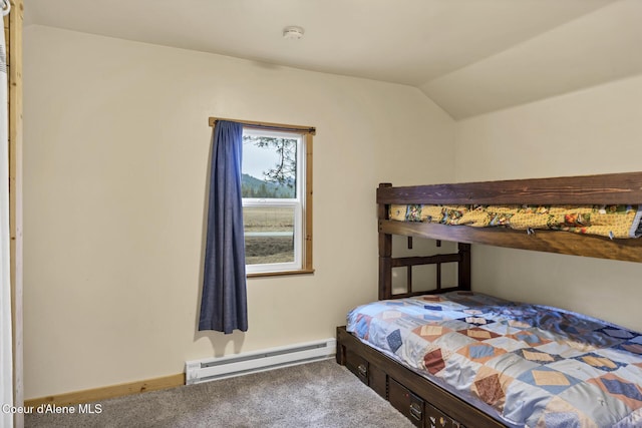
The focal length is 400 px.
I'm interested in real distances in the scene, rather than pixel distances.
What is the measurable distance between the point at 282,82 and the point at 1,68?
2.00 meters

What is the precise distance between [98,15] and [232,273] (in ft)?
5.83

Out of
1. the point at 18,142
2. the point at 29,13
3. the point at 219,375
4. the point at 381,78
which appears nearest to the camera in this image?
the point at 18,142

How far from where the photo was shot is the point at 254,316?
2.99 meters

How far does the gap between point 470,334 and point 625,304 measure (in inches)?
45.0

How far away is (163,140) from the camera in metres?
2.73

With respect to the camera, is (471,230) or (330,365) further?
(330,365)

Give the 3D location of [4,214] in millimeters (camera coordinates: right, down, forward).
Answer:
(-1059, 0, 1323)

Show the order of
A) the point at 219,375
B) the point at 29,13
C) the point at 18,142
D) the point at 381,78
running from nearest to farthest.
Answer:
1. the point at 18,142
2. the point at 29,13
3. the point at 219,375
4. the point at 381,78

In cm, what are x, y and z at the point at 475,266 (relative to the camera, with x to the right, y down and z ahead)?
(146, 49, 371)

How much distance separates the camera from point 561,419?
1540 mm

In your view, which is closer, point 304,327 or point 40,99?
point 40,99

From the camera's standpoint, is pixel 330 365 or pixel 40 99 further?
pixel 330 365

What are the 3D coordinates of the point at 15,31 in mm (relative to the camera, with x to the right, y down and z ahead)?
(-1251, -748, 1619)

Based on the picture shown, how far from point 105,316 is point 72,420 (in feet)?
2.00

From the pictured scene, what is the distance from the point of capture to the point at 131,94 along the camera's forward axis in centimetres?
265

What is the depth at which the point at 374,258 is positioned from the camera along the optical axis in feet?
11.3

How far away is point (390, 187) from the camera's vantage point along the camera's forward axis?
3227 millimetres

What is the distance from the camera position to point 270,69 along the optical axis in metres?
3.05

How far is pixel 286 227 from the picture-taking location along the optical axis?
3217 millimetres

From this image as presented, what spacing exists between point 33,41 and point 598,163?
12.2ft

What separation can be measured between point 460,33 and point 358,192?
143cm

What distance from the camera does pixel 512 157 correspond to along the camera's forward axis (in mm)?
3316
